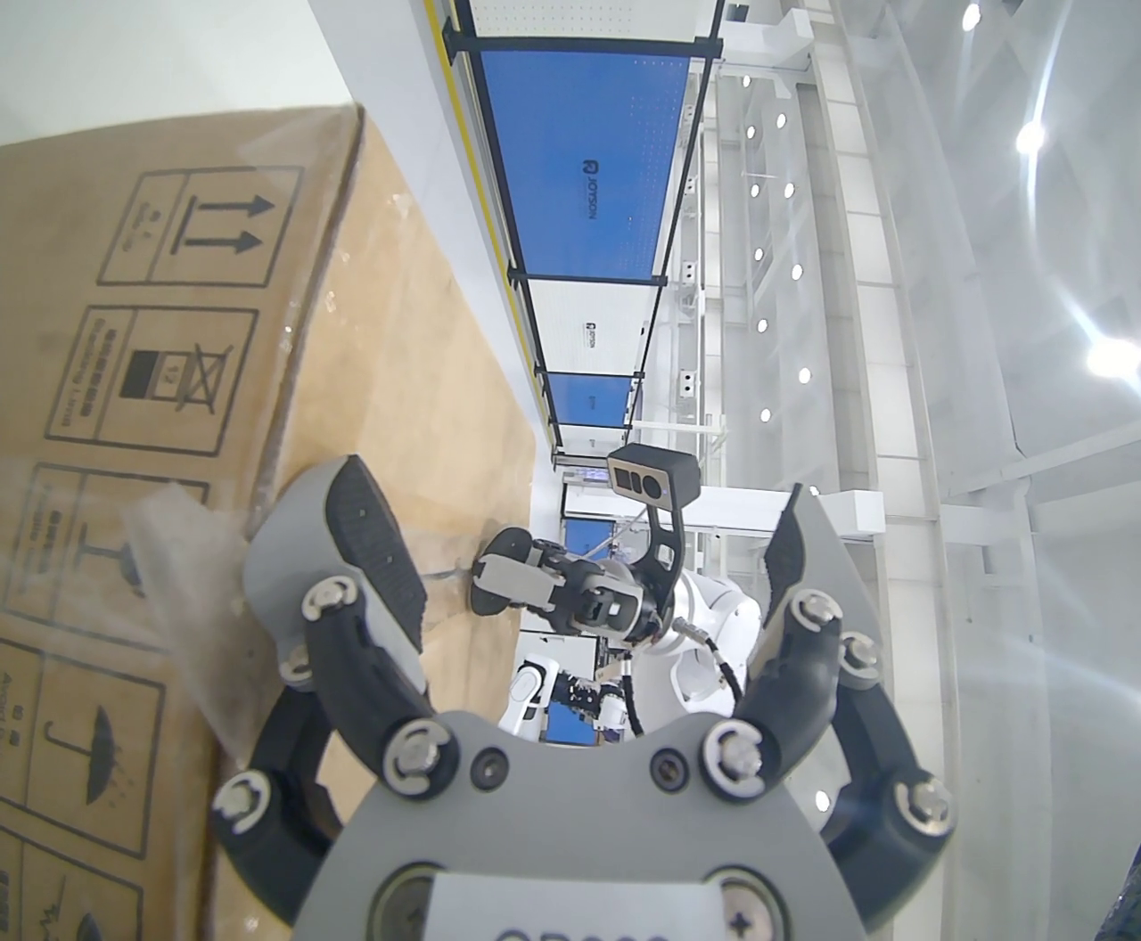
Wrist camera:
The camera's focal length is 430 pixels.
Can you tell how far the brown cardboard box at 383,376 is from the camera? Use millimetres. The brown cardboard box at 383,376 is at a depth of 125 mm.
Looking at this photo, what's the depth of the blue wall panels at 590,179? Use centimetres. From where the picture was taken, the blue wall panels at 590,179 is about 231.0 cm away.
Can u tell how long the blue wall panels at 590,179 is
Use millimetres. The longest measurement of the blue wall panels at 590,179 is around 1278 mm.
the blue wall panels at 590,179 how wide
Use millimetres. The true width of the blue wall panels at 590,179 is 893 mm.
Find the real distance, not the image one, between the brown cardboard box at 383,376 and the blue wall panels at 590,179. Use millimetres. The 3D distance between the brown cardboard box at 383,376 and the blue wall panels at 590,179 comes to 2700 mm.
